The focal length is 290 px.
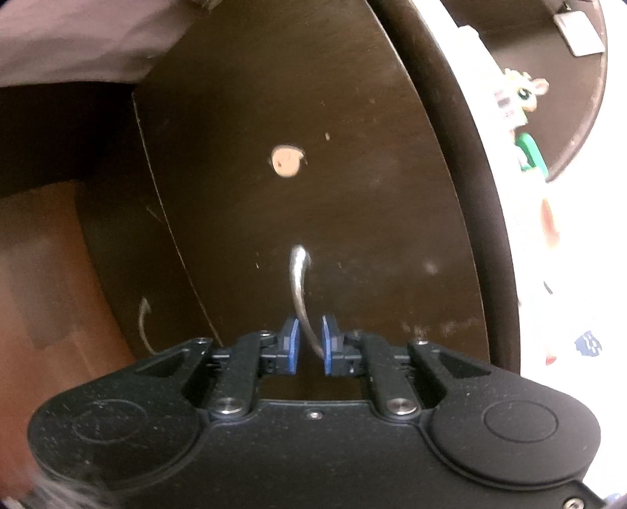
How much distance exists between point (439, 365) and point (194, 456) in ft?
0.22

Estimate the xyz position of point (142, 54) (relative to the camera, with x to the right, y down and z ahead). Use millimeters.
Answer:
(-159, -187, 182)

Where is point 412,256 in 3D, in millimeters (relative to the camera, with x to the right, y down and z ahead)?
(51, -1, 151)

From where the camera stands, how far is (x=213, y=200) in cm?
19.8

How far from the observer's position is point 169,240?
0.769 feet

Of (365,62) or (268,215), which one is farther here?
(268,215)

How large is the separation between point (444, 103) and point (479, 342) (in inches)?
5.17

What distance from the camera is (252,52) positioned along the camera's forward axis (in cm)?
14.7

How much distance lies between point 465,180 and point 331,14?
115mm

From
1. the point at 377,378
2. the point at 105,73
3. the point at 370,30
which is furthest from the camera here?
the point at 105,73

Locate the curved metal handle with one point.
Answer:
(300, 286)

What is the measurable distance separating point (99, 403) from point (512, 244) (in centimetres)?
16.9

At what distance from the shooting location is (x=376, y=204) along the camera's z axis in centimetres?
15.1

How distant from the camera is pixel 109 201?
0.882 feet

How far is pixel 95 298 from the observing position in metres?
0.33

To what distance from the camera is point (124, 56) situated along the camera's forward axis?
171 millimetres

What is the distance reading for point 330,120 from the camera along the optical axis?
14.4 cm

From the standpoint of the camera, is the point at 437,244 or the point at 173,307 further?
the point at 173,307
